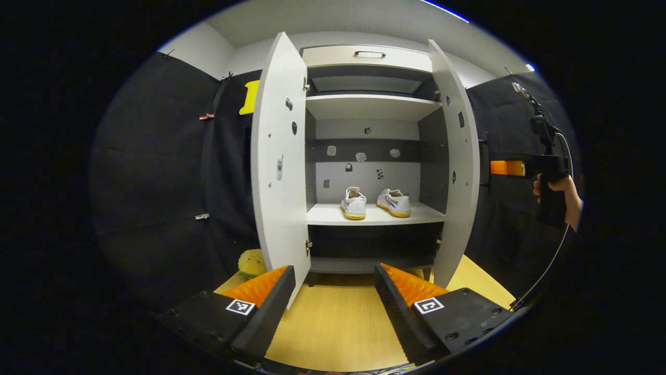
Operator: How far into the scene is the yellow plush toy at (x=252, y=262), counting from the camera? (Unit: meters) Digits only.
Robot: 0.551
Operator: Camera distance of the white shoe cabinet at (x=372, y=107)? (Unit: meters) Digits only.
Robot: 0.551
Operator: The spot at pixel (x=393, y=110) nearer to the lens than the spot at pixel (x=449, y=217)?
Robot: no
Operator: Say the depth of the spot at pixel (x=223, y=158). (Unit: meters) Digits only.
Robot: 0.846
